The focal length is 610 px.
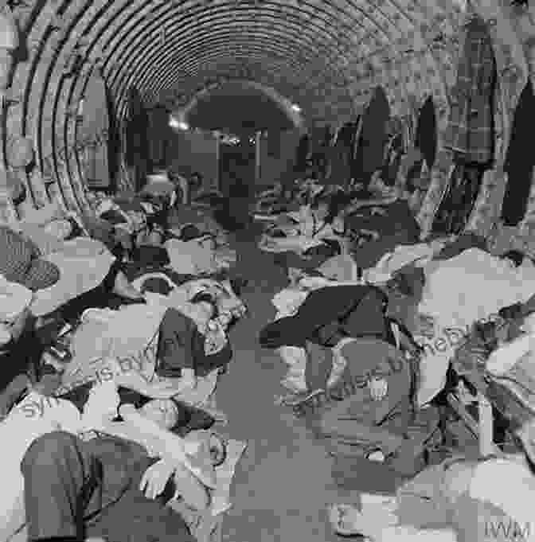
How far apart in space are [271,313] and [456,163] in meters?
3.26

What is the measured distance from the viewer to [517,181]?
6031 millimetres

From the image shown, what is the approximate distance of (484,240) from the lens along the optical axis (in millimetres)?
6672

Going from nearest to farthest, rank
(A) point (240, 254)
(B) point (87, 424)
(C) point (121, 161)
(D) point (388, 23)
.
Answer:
(B) point (87, 424)
(D) point (388, 23)
(A) point (240, 254)
(C) point (121, 161)

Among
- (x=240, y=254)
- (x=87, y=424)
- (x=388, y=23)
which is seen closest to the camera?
(x=87, y=424)

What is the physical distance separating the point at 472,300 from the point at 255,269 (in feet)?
15.6

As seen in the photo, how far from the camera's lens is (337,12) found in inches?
370

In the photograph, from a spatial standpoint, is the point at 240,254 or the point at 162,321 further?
the point at 240,254

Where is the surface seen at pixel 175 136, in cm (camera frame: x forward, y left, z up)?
(1848, 280, 409)

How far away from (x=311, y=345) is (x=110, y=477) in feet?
7.61

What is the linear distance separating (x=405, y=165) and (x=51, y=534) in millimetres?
8784

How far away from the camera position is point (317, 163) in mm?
16219

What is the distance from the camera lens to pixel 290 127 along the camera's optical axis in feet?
61.7

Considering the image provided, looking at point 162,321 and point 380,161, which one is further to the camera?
point 380,161

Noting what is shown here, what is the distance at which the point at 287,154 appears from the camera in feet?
61.9

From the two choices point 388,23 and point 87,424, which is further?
point 388,23

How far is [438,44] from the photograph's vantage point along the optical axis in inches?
311

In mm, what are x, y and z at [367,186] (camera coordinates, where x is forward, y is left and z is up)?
(11359, -1867, 1577)

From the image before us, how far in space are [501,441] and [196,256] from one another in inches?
187

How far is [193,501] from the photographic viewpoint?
361 centimetres

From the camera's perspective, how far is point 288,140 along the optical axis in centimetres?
1873

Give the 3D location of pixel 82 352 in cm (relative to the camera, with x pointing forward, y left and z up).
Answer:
(477, 145, -64)

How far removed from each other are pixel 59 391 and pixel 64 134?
19.3 feet
